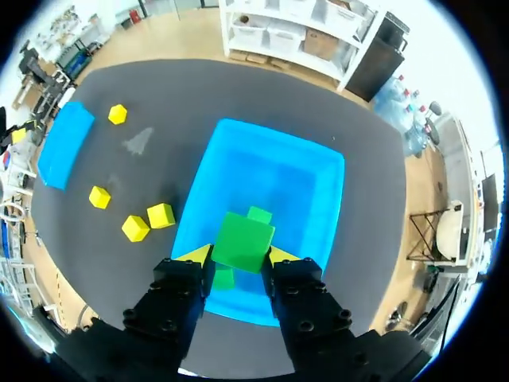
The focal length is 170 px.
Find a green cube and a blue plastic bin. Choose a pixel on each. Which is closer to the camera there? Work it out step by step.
Green cube: at (244, 238), depth ~ 9.8 cm
Blue plastic bin: at (280, 173), depth ~ 25.0 cm
Compare the depths: 9.8 < 25.0
Answer: green cube
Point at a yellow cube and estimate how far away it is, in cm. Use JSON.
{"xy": [161, 218], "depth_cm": 21.4}
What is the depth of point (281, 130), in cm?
27.6
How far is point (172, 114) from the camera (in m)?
0.288
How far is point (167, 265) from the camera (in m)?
0.079
